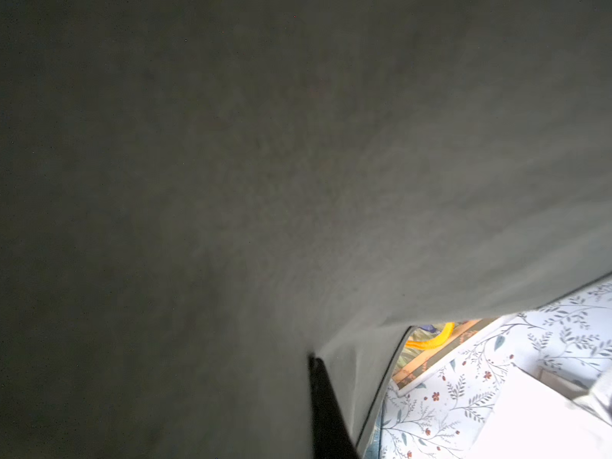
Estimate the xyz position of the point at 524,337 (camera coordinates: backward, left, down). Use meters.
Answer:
(-0.448, -0.383, 0.176)

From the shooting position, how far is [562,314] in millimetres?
425

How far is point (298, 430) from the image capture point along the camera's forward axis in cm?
6.6

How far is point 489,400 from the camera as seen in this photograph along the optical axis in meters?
0.44

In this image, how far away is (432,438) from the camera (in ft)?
1.56

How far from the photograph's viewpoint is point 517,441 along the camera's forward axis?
0.34 metres

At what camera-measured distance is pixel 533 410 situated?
13.41 inches

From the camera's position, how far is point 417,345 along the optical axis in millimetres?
574

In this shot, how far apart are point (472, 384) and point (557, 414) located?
0.16 metres

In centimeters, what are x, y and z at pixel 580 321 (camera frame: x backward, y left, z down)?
(-40.0, -43.0, 13.4)

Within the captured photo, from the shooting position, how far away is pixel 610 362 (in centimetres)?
35.0

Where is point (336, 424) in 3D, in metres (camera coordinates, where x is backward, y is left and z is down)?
(-0.064, -0.008, 0.045)

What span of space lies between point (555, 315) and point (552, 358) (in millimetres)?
72

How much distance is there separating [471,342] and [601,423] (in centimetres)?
22.7

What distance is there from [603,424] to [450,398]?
22.8cm

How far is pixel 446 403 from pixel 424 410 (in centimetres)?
5.1

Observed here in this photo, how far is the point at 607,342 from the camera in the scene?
36.4 centimetres
